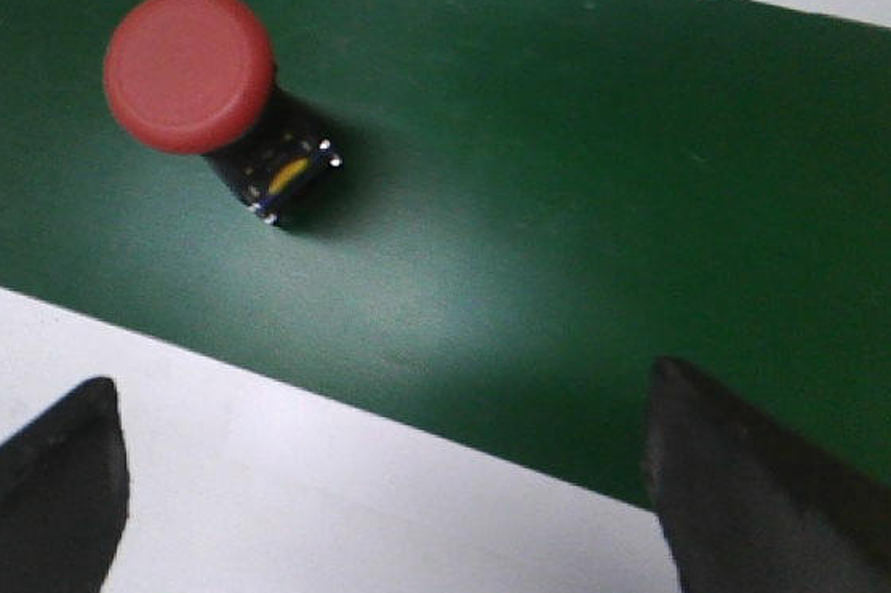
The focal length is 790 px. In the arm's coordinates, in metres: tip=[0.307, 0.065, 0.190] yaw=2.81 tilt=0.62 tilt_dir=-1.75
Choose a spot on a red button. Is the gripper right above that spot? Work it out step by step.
Red button: at (187, 58)
Spot straight below the gripper: (439, 426)
Error right in the image ≈ -0.043 m
Error up in the image ≈ 0.074 m
Image right, in the arm's axes = (cos(yaw), sin(yaw)) = (cos(2.81), sin(2.81)) = (-0.946, 0.326)
Image up, in the arm's axes = (-sin(yaw), cos(yaw)) = (-0.326, -0.946)
Move = error right × image right + error up × image up = -0.043 × (-0.946, 0.326) + 0.074 × (-0.326, -0.946) = (0.017, -0.084) m
Target = tip + move = (0.307, 0.065) + (0.017, -0.084) = (0.324, -0.019) m
Distance to move = √(0.017² + (-0.084)²) = 0.086 m
Lined up (within 0.02 m)? 0.086 ≥ 0.02, so no
